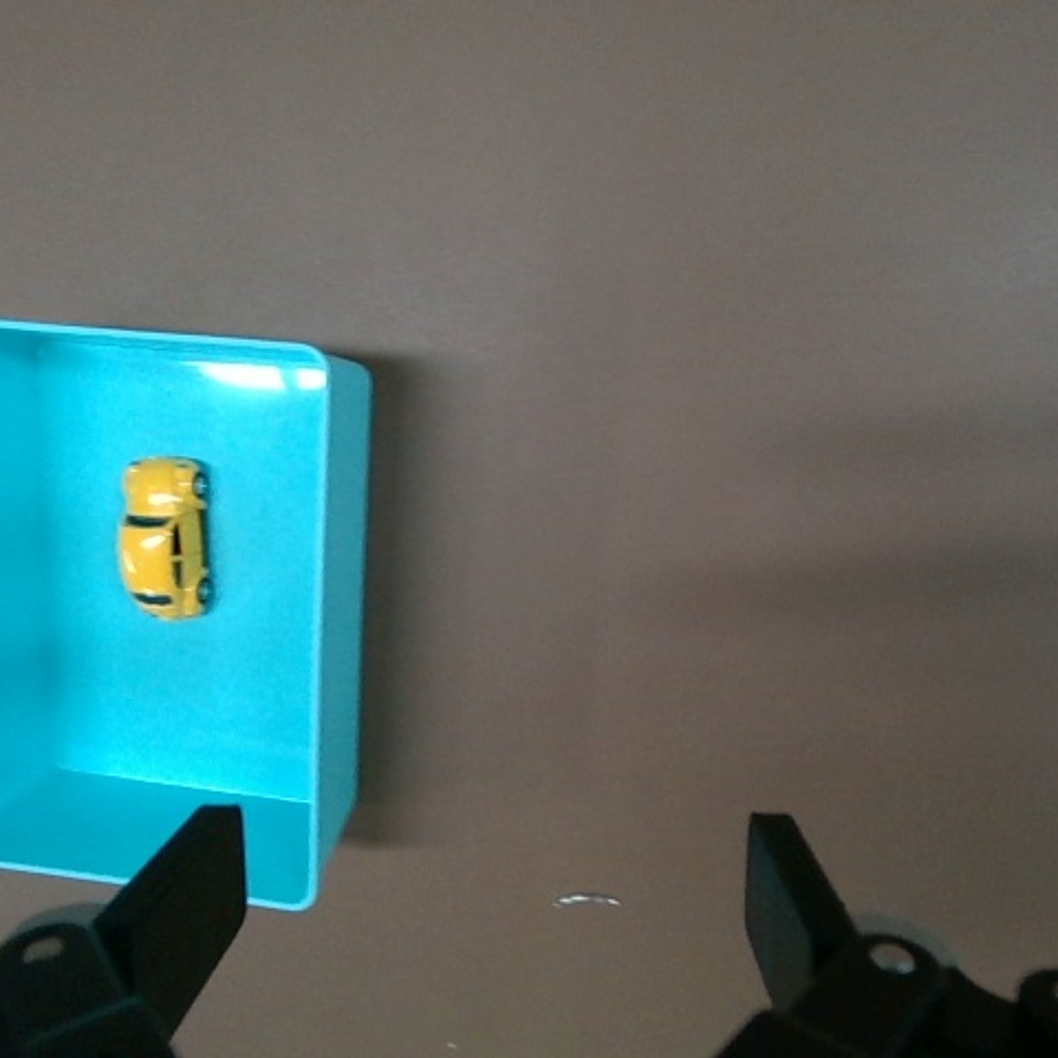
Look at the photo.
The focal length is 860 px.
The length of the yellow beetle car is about 10.2 cm.
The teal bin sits 59.6 cm from the camera.
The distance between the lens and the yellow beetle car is 53.1 cm.
